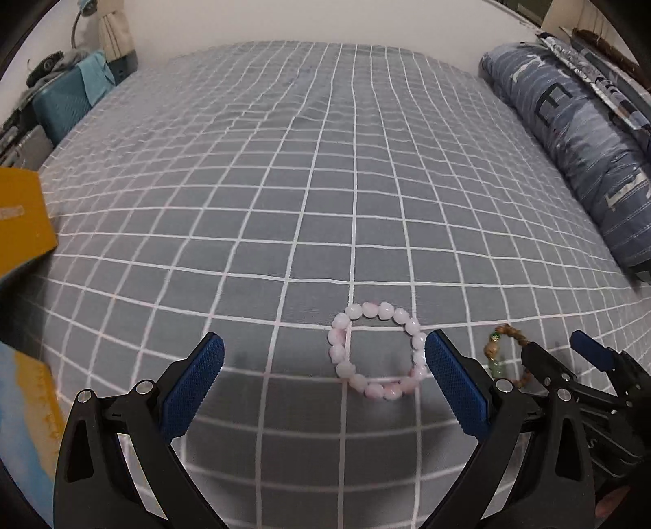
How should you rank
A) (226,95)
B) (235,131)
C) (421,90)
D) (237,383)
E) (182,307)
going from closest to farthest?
(237,383)
(182,307)
(235,131)
(226,95)
(421,90)

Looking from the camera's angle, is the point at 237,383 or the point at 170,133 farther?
the point at 170,133

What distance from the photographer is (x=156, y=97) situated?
0.44 m

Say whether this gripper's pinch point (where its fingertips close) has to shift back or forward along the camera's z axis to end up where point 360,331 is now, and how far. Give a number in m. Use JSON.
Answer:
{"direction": "forward", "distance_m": 0.038}

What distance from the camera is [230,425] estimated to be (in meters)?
0.12

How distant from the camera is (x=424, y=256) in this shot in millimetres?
211

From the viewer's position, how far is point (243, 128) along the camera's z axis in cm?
33.3

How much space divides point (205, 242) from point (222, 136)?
0.21 meters

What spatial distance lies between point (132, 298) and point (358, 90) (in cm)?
56.8

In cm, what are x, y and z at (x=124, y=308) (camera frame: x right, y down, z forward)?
(-16.6, 3.5, 15.8)

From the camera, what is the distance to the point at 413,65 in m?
0.56

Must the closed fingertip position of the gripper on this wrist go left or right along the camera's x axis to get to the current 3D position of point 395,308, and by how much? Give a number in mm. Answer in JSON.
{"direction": "right", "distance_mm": 54}

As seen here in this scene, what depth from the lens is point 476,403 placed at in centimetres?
6.1

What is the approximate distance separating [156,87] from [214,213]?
2.231ft

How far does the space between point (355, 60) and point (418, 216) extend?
639 millimetres

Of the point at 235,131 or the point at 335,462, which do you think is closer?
the point at 335,462

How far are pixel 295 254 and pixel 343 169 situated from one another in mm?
138

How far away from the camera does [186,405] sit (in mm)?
70

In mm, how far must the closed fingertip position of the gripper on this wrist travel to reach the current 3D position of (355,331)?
45

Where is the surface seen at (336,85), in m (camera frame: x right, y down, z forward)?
(0.029, -0.418, 0.464)

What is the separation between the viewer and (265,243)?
0.21 meters

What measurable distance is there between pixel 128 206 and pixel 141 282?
0.13m

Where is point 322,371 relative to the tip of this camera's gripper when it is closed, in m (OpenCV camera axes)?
(0.000, 0.032, 0.020)

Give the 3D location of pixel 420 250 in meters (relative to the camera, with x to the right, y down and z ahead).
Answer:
(0.088, -0.016, 0.216)

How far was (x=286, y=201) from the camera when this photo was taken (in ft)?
0.79

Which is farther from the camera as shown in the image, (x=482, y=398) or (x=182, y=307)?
(x=182, y=307)

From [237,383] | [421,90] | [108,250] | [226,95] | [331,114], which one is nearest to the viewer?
[237,383]
